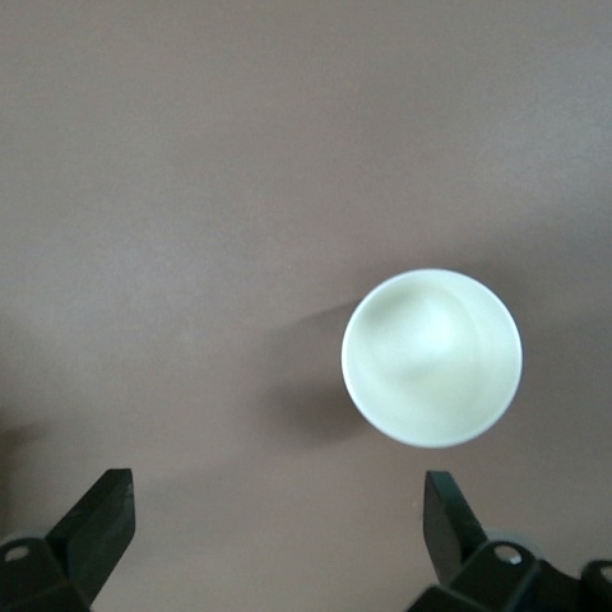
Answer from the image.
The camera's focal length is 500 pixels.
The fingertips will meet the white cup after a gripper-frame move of 3.2 in right, 1.3 in up and 4.9 in forward.
